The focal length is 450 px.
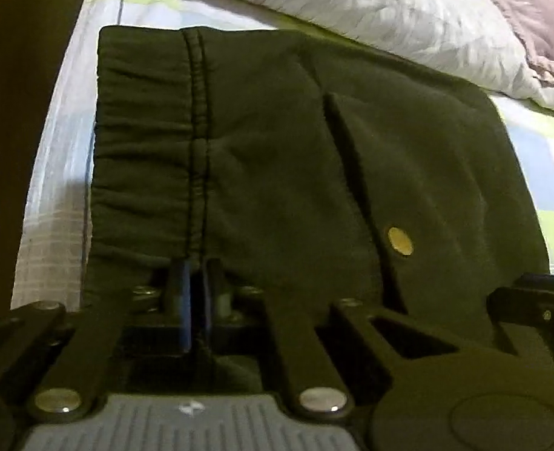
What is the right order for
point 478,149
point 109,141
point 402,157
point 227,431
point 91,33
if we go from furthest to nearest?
point 91,33 → point 478,149 → point 402,157 → point 109,141 → point 227,431

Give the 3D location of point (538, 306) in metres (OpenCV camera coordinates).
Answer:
(0.136, 0.045, 0.205)

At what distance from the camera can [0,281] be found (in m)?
0.688

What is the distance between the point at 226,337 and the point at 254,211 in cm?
8.6

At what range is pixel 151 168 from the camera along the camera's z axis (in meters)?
0.169

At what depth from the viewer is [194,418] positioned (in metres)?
0.060

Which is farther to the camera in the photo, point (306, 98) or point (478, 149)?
point (478, 149)

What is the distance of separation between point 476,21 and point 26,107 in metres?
0.891

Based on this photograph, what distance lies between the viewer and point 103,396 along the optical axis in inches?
2.48

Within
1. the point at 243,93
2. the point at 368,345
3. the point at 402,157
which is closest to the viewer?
the point at 368,345

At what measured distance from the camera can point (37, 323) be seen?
0.081 meters

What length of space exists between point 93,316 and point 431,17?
0.627 metres

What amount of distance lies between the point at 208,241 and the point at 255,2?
1.419 feet

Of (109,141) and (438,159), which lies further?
(438,159)

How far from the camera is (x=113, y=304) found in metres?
0.095

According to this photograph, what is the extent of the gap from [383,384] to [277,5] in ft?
1.708

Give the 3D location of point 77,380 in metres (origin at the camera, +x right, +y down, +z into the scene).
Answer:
(-0.030, 0.025, 0.064)

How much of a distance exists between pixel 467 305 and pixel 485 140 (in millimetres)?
125

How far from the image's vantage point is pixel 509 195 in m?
0.274

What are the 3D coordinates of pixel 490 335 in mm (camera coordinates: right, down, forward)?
(111, 58, 211)

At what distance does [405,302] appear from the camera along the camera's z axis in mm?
190

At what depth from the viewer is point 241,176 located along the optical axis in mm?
182

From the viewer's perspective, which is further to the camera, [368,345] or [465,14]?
[465,14]
